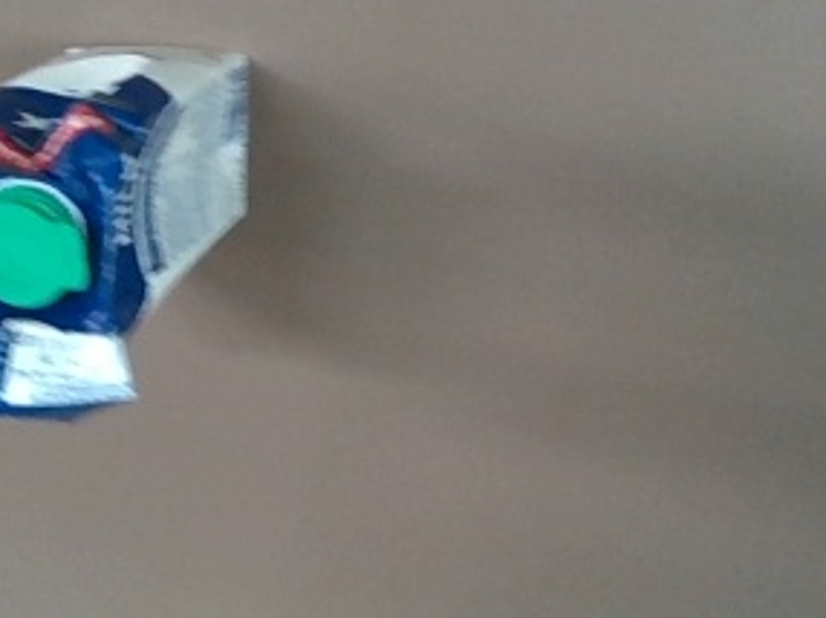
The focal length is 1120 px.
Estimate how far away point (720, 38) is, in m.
0.451
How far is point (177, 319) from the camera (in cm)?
51.3
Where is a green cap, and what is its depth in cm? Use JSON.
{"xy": [24, 255], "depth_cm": 29.8}
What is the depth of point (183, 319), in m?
0.513
